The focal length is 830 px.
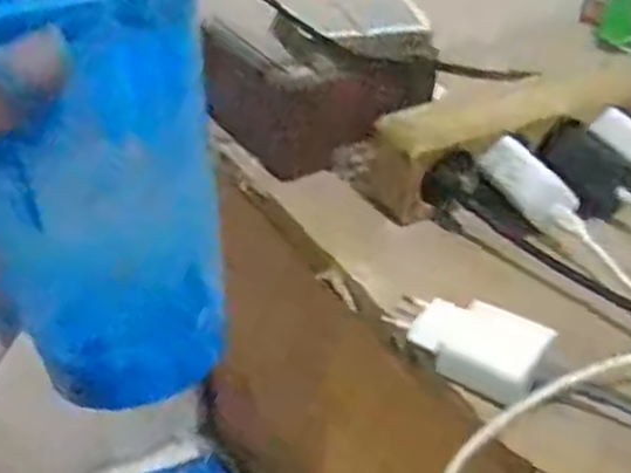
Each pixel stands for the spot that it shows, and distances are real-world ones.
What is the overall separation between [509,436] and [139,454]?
0.487 metres

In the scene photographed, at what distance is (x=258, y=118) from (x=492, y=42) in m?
0.290

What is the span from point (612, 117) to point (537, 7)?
0.796ft

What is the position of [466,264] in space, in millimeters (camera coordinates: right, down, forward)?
(97, 18, 538)

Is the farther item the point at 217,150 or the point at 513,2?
the point at 513,2

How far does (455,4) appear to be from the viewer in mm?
721

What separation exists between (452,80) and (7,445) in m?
0.510

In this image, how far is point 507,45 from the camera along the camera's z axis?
29.04 inches

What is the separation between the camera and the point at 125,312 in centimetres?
22.2

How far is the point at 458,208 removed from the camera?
19.74 inches

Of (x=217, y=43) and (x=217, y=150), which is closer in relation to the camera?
(x=217, y=43)

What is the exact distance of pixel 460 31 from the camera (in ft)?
2.398

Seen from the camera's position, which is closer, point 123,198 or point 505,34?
point 123,198

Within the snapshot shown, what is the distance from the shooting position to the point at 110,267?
0.216 m

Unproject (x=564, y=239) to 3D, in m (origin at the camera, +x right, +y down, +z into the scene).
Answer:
(0.141, 0.002, 0.476)

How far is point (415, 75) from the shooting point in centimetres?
54.0

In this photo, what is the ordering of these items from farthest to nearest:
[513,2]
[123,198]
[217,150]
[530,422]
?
[513,2]
[217,150]
[530,422]
[123,198]

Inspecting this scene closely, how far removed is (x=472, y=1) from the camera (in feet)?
2.367

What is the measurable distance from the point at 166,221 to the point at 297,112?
0.327m

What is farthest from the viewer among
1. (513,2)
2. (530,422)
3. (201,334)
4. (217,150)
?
(513,2)

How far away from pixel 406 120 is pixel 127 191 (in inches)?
11.86

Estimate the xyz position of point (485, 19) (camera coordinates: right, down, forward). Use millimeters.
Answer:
(147, -189, 729)

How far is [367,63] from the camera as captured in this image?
52.4 centimetres
